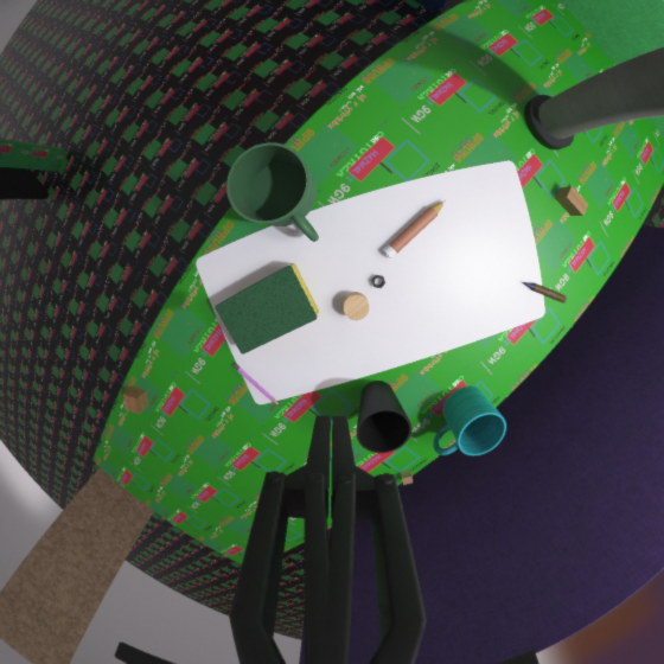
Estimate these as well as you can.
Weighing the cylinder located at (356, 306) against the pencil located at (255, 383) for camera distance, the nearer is the cylinder.
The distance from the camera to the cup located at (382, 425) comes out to 40.4 cm.
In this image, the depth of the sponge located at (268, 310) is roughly 36.6 cm.
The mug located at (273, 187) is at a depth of 35.2 cm.
